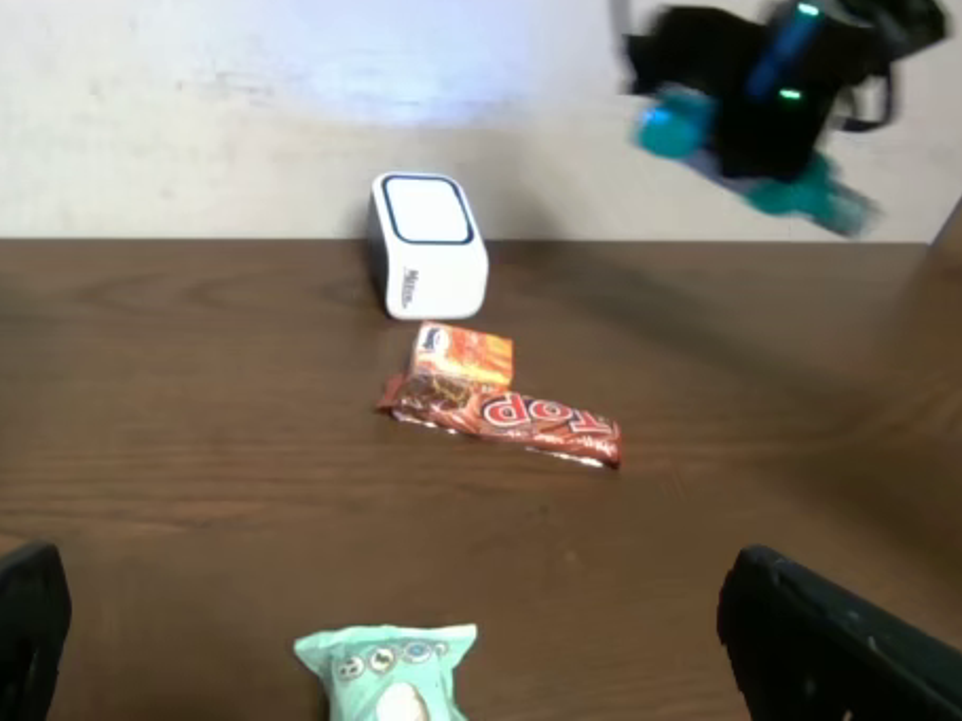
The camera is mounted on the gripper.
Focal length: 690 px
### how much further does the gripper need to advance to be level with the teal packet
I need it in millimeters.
Approximately 137 mm.

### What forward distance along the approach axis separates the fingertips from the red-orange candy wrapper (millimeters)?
Approximately 337 mm.

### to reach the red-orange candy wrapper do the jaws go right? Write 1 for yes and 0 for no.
1

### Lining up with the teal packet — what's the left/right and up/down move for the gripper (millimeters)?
Left 3 mm; down 190 mm.

